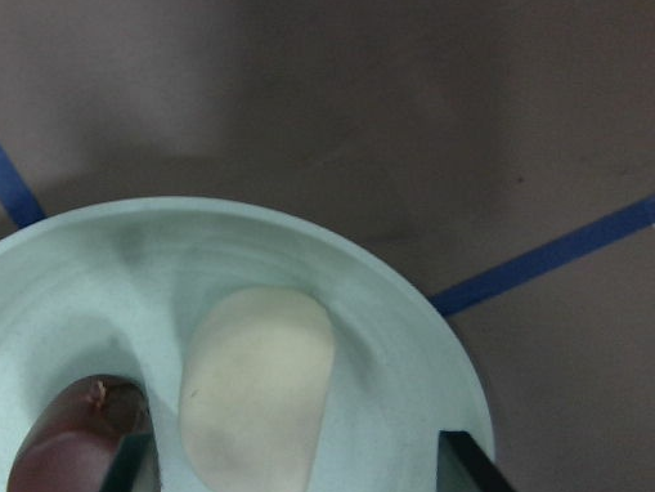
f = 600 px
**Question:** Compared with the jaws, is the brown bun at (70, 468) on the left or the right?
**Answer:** left

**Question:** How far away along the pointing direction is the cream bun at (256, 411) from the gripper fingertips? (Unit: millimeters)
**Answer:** 6

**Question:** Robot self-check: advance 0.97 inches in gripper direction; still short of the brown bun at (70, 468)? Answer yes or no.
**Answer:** No

